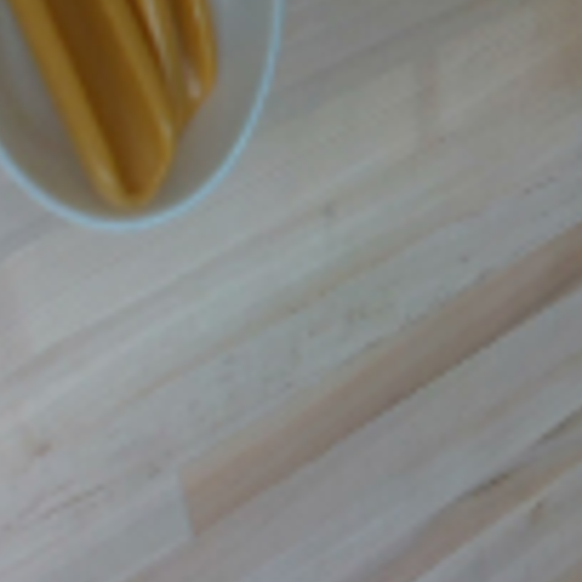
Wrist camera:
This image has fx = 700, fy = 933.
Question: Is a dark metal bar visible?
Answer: Nope

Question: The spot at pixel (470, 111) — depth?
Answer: 36.6 centimetres

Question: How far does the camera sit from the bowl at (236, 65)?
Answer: 29.0 centimetres

